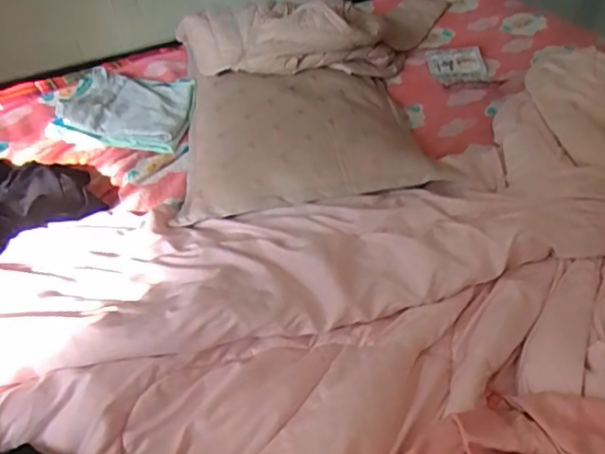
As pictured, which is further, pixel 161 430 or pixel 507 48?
pixel 507 48

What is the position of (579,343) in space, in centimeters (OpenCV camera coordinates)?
(35.0, 14.7, 69.9)

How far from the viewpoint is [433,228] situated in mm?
797

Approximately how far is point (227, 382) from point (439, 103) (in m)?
0.818

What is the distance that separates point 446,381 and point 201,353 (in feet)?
1.041

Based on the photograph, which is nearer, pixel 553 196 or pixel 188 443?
pixel 188 443

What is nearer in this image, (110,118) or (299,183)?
(299,183)

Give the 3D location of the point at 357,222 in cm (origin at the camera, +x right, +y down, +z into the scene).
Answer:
(8.3, -0.6, 84.1)

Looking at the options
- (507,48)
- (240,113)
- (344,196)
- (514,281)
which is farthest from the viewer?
(507,48)

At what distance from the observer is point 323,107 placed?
41.73 inches

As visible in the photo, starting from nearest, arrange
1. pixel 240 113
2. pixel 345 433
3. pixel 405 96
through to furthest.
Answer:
1. pixel 345 433
2. pixel 240 113
3. pixel 405 96

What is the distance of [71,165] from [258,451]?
2.109 ft

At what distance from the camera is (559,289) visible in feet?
2.563

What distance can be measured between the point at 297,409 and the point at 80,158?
25.27 inches

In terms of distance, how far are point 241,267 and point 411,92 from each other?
26.63 inches

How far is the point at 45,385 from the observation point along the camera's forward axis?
26.06 inches

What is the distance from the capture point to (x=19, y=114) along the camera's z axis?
1102 mm

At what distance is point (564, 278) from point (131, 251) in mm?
630

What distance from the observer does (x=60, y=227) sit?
0.886 m

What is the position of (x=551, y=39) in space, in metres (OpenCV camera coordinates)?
(0.692, -0.523, 1.543)

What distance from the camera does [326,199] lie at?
3.012ft

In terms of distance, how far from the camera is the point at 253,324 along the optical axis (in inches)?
28.37

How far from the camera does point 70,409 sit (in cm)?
64.4
